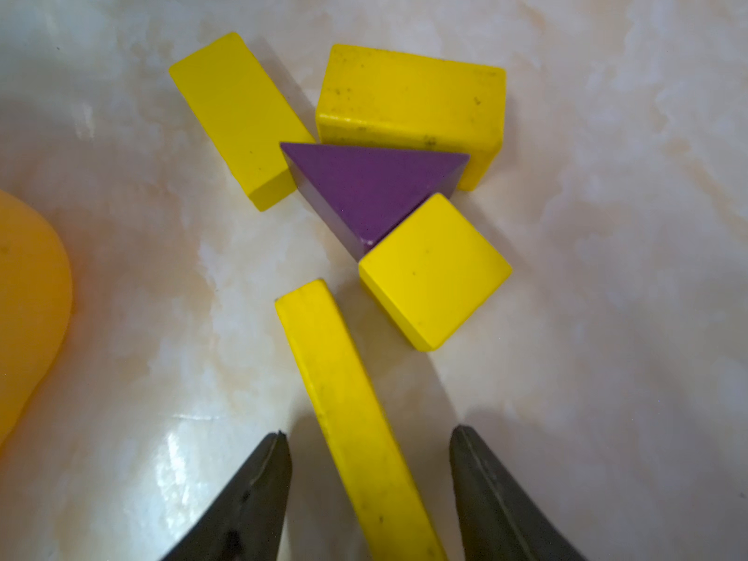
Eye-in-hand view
Where do I need to move, side to side and up and down, to be pointing at the long bar at (344,388)? Reply in plain English. Answer: Adjust 0.7 cm left and 2.9 cm up.
In the direction the gripper is pointing, how far off is the purple wedge at (369,190)? Reply in plain English. Answer: 2.8 cm.
What left/right and up/down correction puts the purple wedge at (369,190) dead ahead of the jaws? Reply in plain English. Answer: You'd go 0.1 cm left and 6.7 cm up.
